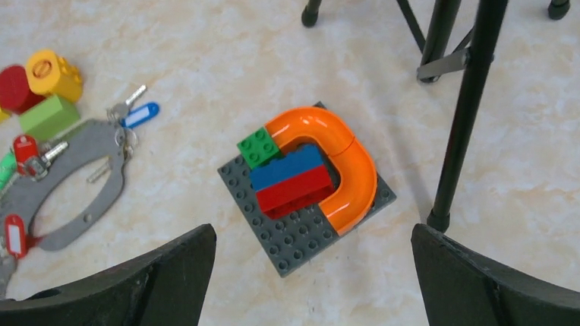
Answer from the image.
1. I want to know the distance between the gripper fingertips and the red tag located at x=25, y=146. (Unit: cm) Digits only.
40
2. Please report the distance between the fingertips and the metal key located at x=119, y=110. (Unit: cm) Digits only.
34
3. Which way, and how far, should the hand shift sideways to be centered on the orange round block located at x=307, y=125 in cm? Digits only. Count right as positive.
-1
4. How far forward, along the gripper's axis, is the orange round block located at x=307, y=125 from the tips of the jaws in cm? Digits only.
16
